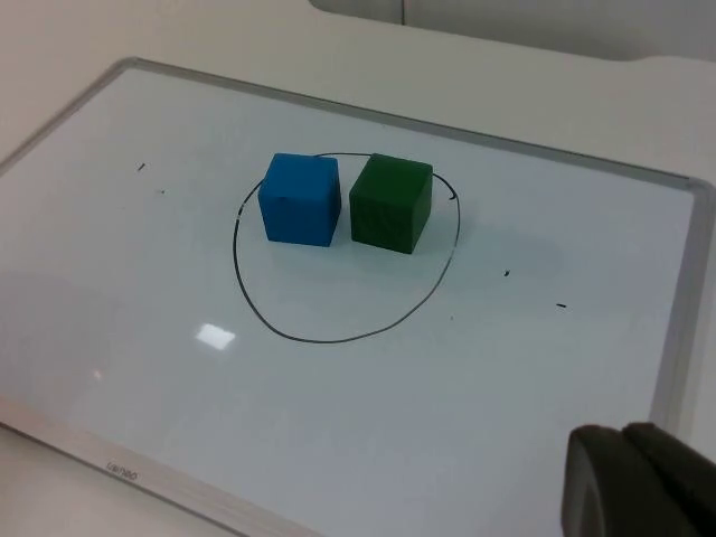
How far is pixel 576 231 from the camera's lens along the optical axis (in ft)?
1.723

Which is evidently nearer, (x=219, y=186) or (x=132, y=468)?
(x=132, y=468)

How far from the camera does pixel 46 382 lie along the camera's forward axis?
457 millimetres

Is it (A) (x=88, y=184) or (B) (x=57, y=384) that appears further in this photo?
(A) (x=88, y=184)

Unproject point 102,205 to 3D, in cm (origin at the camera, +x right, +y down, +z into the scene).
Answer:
(-21.2, -6.9, 57.1)

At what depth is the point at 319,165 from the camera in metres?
0.511

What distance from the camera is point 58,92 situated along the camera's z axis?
2.272ft

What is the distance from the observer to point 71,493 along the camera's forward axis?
408mm

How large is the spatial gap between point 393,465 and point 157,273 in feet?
0.777

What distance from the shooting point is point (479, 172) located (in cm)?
57.6

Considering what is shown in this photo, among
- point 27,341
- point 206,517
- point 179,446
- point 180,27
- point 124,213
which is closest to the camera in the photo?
point 206,517

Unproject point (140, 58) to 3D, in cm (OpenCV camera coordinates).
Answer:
(-22.7, -24.0, 72.1)

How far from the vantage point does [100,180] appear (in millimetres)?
592

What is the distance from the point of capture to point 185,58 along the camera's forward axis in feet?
2.378

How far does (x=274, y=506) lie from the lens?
0.391 metres

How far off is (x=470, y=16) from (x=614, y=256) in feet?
1.253

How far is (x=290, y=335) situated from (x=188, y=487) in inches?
4.76

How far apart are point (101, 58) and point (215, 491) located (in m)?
0.528

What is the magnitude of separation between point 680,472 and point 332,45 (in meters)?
0.695

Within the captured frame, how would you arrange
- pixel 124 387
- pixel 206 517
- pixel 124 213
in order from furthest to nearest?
pixel 124 213 → pixel 124 387 → pixel 206 517

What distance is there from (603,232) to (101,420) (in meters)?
0.382

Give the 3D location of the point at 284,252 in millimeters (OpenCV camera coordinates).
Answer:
(-56, -27, 524)

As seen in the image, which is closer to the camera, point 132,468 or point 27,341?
point 132,468
